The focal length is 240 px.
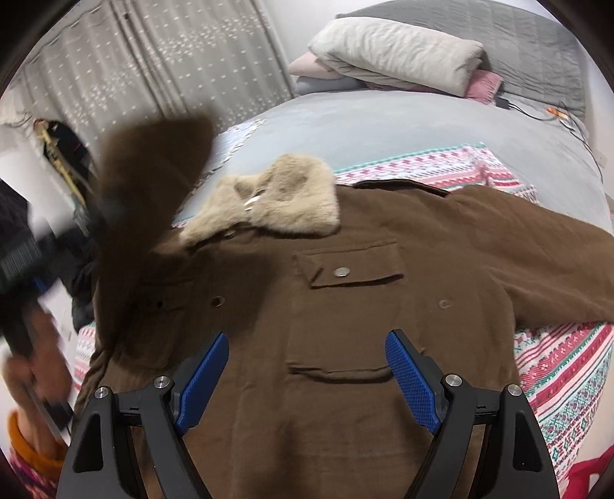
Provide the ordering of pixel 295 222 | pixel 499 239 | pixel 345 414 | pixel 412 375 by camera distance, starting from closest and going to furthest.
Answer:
pixel 412 375, pixel 345 414, pixel 499 239, pixel 295 222

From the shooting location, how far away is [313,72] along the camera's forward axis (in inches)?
41.08

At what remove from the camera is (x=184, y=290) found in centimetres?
29.5

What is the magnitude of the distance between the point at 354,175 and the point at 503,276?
0.294m

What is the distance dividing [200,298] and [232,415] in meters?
0.157

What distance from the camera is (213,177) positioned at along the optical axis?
635 millimetres

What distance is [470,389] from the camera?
0.062m

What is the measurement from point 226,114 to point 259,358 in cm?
236.3

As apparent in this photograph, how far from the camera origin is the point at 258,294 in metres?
0.258

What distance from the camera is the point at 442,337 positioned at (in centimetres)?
16.7

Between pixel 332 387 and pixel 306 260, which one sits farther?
pixel 306 260

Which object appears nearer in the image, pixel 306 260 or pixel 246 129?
pixel 306 260

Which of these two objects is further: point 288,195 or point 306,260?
point 288,195

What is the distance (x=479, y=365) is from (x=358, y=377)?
0.334 feet

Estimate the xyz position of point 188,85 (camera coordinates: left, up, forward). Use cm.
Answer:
(106.3, 163.6, 144.6)

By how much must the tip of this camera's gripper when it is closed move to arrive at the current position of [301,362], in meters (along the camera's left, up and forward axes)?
(0.006, -0.044, 0.063)

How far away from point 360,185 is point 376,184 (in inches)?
1.00

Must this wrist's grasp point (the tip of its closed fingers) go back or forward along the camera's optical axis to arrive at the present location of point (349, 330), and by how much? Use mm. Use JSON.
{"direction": "forward", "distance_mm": 70}

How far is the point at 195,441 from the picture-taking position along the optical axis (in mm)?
160

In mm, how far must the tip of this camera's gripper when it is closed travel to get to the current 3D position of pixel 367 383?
78

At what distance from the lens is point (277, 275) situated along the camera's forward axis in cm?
26.7

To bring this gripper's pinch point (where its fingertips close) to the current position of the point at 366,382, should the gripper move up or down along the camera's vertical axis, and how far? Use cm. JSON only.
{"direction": "down", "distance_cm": 5.3}

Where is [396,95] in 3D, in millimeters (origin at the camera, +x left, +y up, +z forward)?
(-383, 750, 770)

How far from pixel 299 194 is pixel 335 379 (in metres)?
0.242

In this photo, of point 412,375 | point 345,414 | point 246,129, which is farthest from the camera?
point 246,129

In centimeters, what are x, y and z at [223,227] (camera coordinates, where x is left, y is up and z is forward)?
(12.0, 5.9, 32.1)

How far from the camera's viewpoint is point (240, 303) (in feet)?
0.846
